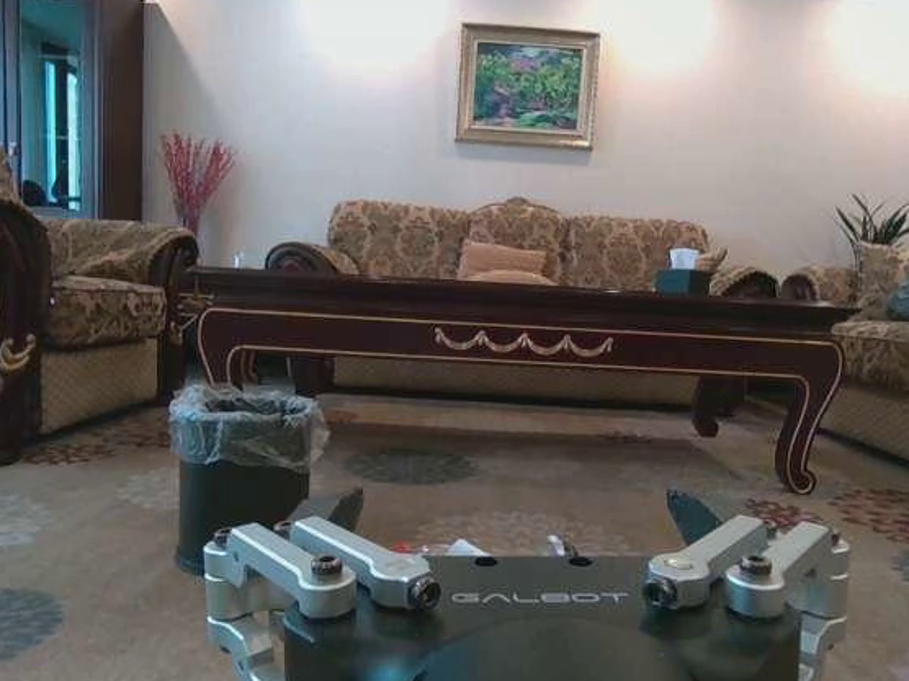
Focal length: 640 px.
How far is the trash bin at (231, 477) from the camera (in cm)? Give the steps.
Real size ≈ 20.1 cm
Edge pixels: (180, 480), (308, 475)
Size in the image = √((308 - 180)² + (480 - 475)²) = 128 px
Distance from the camera = focal length × real size / size in the image = 640 × 20.1 / 128 = 100.5 cm
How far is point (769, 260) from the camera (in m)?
3.725
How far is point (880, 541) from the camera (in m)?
1.355
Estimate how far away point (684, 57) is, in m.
3.661
